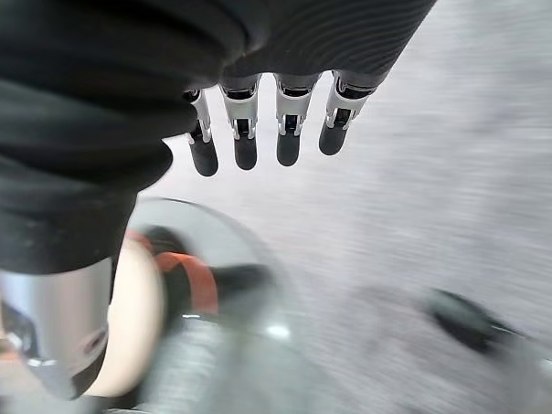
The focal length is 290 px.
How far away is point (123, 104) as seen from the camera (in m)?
0.052

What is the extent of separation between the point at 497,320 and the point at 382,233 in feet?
0.808

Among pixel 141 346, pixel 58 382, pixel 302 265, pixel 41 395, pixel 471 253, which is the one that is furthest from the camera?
pixel 302 265

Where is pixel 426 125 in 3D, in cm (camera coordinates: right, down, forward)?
(34.0, -18.2, 68.4)

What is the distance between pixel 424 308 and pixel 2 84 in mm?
651

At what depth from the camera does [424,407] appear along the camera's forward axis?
51.4cm

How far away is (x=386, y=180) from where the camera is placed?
67.6cm

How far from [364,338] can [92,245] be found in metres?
0.632

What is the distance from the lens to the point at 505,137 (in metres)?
0.614

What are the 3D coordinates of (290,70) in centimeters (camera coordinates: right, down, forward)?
(0.5, -4.7, 10.5)

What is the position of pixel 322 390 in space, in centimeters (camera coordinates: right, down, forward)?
(9.8, 38.8, 58.9)

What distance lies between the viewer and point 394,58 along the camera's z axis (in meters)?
0.103

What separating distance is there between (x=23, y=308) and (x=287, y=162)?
0.547 feet

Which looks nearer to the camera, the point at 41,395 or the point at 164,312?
the point at 164,312

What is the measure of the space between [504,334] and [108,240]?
652 millimetres

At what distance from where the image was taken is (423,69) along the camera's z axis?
0.736m

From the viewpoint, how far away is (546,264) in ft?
1.692

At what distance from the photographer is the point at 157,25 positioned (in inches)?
1.99

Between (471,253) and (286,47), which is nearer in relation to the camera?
(286,47)

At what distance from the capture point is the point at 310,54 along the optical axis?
0.300 feet

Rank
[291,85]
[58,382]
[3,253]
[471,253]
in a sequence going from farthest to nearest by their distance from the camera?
[471,253], [291,85], [58,382], [3,253]

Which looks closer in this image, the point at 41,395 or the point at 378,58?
the point at 378,58

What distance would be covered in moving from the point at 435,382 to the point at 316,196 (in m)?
0.446
